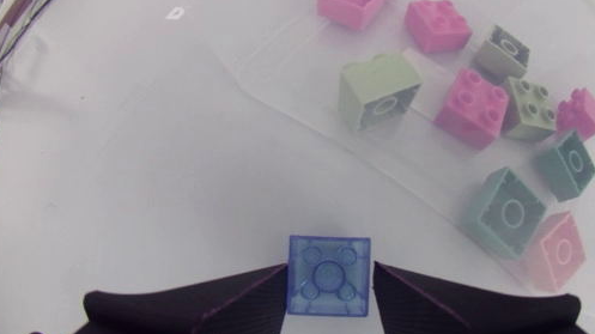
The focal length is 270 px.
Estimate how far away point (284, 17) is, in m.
0.153
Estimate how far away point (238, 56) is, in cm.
14.6
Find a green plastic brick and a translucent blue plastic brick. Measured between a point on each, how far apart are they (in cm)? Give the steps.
Green plastic brick: at (380, 82), depth ≈ 10.6 cm
Translucent blue plastic brick: at (329, 260), depth ≈ 11.4 cm
Gap across the image ≈ 7.8 cm
Depth gap = 11.4 - 10.6 = 0.8 cm
Straight-line distance = √(gap across the image² + depth gap²) = √(7.8² + 0.8²) = 7.8 cm
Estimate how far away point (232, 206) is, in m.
0.128
